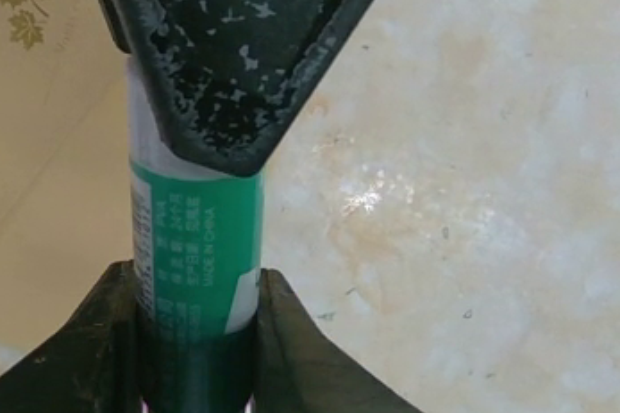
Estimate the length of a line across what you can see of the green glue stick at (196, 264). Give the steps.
Actual size ≈ 1.8 cm
Edge pixels: (134, 267), (259, 263)
Size in the image = √((259 − 134)² + (267 − 263)²) = 125 px
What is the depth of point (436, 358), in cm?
25.5
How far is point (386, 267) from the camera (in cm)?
25.0
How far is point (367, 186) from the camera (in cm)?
24.6
